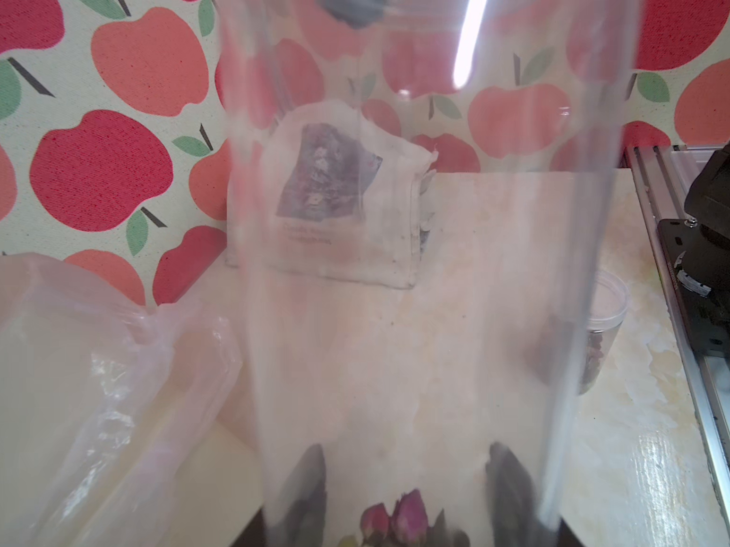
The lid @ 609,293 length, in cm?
around 4.5 cm
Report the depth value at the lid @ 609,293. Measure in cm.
around 25.3 cm
